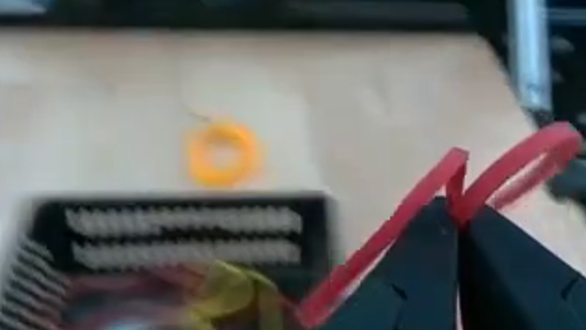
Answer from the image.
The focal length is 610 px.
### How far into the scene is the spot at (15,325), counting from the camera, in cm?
31.0 centimeters.

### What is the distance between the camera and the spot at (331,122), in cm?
46.7 centimeters.

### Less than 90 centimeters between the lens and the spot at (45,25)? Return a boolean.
True

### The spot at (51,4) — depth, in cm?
52.5 centimeters.

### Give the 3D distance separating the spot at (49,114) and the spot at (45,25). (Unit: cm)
11.1 centimeters.

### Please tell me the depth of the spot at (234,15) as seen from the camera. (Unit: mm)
539 millimeters.

